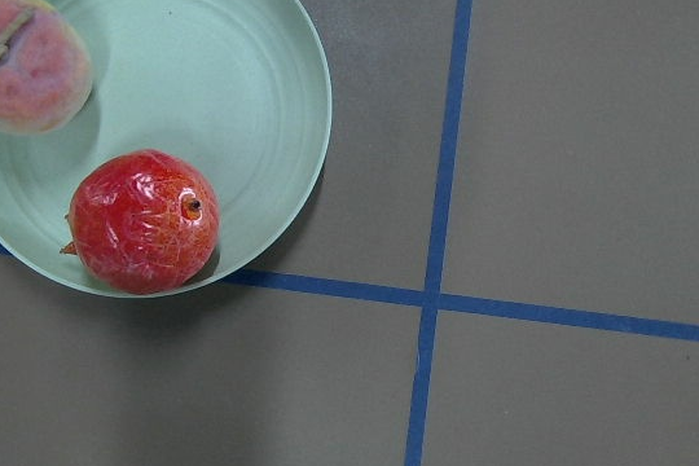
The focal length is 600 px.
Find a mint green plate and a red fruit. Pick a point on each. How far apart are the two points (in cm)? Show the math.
Mint green plate: pixel (212, 74), depth: about 38.7 cm
Red fruit: pixel (144, 216), depth: about 30.7 cm
Gap across the image: about 9.9 cm
Depth gap = 38.7 - 30.7 = 8.0 cm
Total distance = sqrt(gap across the image^2 + depth gap^2) = sqrt(9.9^2 + 8.0^2) = 12.7 cm
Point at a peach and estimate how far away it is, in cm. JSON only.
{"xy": [12, 61], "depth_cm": 31.6}
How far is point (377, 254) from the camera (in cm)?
38.4
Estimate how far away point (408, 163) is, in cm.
38.9
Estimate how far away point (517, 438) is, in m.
0.377
